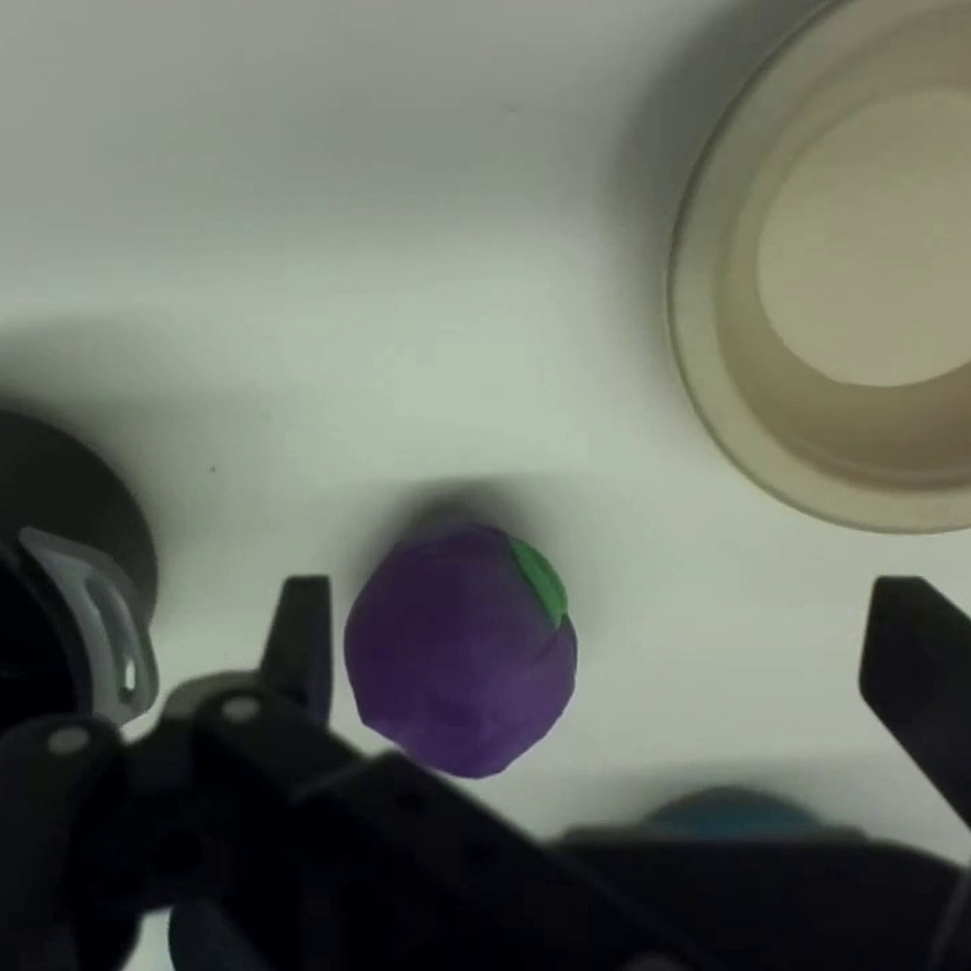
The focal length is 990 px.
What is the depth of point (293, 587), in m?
0.15
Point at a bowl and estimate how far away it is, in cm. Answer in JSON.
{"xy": [912, 244], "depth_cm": 30.0}
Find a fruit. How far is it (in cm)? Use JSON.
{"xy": [460, 653], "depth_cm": 27.7}
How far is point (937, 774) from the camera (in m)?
0.14
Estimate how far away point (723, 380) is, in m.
0.28
